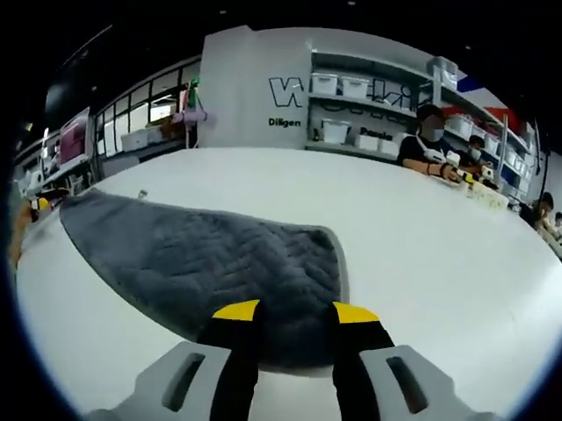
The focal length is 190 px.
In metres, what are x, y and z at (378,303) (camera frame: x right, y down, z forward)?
(0.076, 0.073, 0.139)

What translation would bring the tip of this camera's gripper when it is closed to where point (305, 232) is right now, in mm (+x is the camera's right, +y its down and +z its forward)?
(2, -42, 60)

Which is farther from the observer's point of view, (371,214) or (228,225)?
(371,214)

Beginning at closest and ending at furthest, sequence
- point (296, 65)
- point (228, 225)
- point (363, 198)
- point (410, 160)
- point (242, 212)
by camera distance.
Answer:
point (228, 225) < point (242, 212) < point (363, 198) < point (410, 160) < point (296, 65)

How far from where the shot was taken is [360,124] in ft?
7.225

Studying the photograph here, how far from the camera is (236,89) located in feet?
6.932

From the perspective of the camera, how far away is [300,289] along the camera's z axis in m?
0.122

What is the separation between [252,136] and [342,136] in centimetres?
130.8

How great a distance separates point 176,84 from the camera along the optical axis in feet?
8.585

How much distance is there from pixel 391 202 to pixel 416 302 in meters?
0.268

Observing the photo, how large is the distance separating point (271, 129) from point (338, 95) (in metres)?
1.116

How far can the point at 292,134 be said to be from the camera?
7.992 ft

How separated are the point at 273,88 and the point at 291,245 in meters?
2.726

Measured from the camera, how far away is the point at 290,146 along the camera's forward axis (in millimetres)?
2523

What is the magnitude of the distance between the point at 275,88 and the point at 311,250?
2728 mm

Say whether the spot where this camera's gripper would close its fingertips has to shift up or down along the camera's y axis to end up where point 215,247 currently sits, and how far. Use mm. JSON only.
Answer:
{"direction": "up", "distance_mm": 29}

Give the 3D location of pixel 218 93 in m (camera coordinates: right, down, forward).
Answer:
(-1.085, -1.850, 2.108)

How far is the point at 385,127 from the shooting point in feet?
7.024

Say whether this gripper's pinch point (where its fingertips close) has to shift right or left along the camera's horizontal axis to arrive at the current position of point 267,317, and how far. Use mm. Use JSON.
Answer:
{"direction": "left", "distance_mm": 27}

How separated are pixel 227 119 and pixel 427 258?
2838 mm

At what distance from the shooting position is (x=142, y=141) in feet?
5.285

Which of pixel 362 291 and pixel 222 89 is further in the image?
pixel 222 89

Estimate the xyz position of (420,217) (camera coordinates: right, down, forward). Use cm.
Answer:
(24.8, -0.3, 30.0)

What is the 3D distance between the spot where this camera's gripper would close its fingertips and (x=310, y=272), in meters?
0.018

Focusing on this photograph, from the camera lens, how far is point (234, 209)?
28.0 centimetres

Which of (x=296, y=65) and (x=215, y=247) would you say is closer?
(x=215, y=247)

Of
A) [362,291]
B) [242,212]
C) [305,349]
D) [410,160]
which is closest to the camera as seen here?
[305,349]
